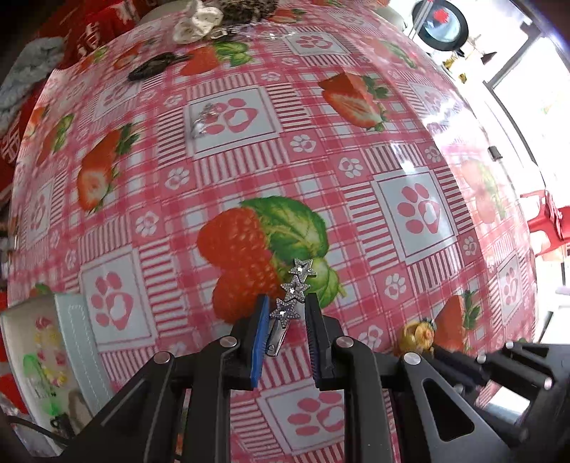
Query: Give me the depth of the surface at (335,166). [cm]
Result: 15.7 cm
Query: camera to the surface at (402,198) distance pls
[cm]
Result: 15.6 cm
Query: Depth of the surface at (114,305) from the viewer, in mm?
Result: 122 mm
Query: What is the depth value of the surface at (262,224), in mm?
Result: 143 mm
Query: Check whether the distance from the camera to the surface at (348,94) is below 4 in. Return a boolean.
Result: false
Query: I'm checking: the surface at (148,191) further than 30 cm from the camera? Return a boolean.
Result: false
